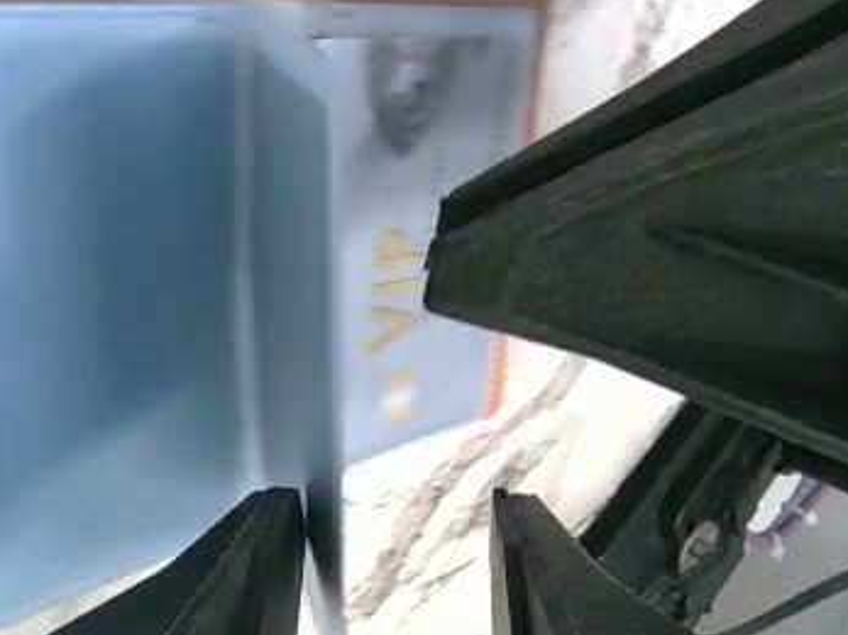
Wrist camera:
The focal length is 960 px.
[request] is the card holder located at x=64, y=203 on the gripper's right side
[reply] no
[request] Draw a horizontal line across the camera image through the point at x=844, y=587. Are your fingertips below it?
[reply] no
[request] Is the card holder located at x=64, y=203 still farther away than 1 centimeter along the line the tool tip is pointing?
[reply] yes
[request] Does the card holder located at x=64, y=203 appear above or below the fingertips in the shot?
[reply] above
